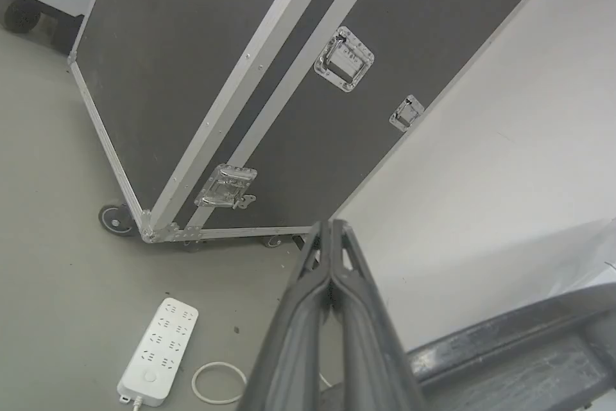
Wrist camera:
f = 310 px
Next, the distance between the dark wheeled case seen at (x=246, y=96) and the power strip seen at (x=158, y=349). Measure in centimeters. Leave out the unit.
59.8
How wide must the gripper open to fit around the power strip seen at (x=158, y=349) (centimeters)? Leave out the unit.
9.7
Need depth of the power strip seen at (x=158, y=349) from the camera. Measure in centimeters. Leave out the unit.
70.0
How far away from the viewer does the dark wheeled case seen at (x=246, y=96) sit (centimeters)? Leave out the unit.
67.0
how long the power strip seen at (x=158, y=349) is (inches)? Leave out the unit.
10.3
